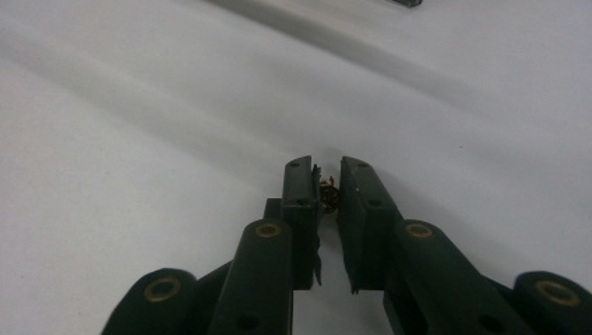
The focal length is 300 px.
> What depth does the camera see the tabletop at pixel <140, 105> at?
Somewhere near 132 millimetres.
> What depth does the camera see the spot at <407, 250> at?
Somewhere near 65 millimetres.
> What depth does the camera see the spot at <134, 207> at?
Somewhere near 120 millimetres.
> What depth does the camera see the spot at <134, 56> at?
Somewhere near 139 millimetres.
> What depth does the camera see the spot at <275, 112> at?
Somewhere near 129 millimetres.
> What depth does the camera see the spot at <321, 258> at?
Somewhere near 103 millimetres.
